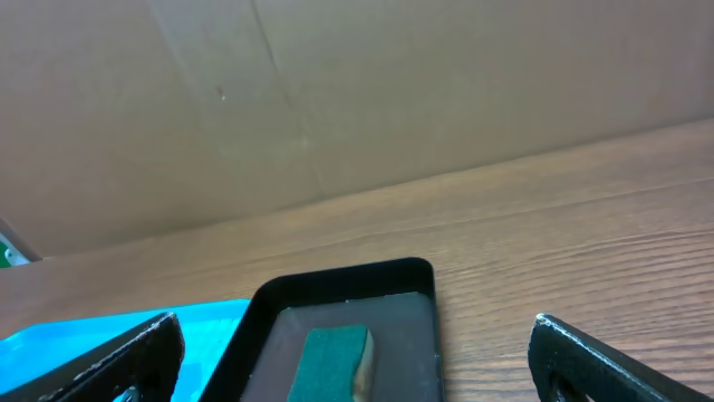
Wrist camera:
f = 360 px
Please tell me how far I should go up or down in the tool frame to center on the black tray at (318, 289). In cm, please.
Down 18.0 cm.
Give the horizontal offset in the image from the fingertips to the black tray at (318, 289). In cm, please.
Left 4.0 cm.
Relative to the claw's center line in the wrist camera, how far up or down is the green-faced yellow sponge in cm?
Down 16.0 cm.
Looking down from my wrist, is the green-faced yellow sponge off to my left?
Yes.
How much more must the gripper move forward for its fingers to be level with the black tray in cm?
24.4 cm.
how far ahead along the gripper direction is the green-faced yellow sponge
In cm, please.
11.9 cm.
